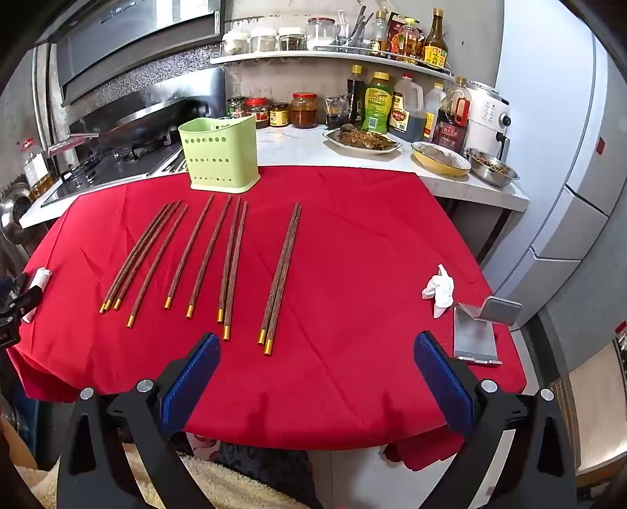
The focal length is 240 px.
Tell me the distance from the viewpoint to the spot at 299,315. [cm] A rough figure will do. About 26 centimetres from the camera.
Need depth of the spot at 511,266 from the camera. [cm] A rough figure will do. Roughly 70 centimetres.
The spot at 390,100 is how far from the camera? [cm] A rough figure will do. Its depth is about 67 centimetres.
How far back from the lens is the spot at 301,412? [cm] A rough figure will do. I'd say 19 centimetres.
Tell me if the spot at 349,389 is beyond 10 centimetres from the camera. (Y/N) Y
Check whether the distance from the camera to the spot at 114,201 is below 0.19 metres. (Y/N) N
